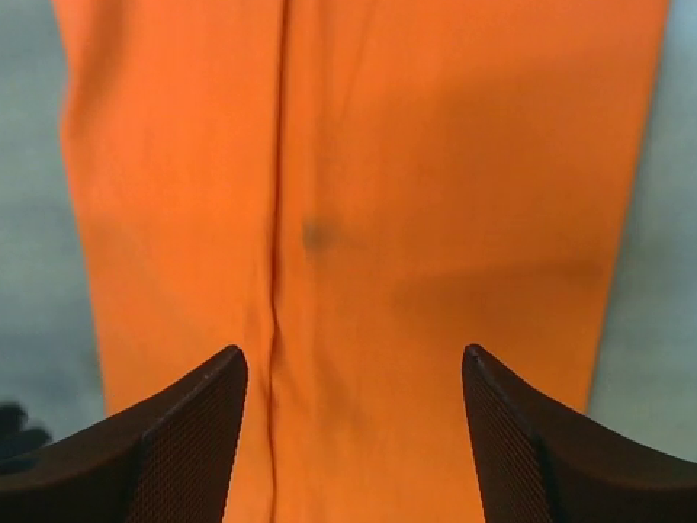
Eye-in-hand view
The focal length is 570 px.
Question: How far is the surface at column 145, row 310 from where the picture was taken?
Answer: Approximately 26.9 centimeters.

Question: From the camera, how far is the surface at column 38, row 436?
Answer: Around 31.3 centimeters.

Question: Need depth of the surface at column 280, row 148 from the camera.
Answer: 21.6 centimeters or so.

Question: Quick one: depth of the surface at column 378, row 156?
Answer: Approximately 19.7 centimeters.

Question: Say the depth of the surface at column 564, row 256.
Answer: Roughly 17.9 centimeters.

Question: At what distance from the camera does the surface at column 257, row 124 appear?
Answer: Somewhere near 21.6 centimeters.

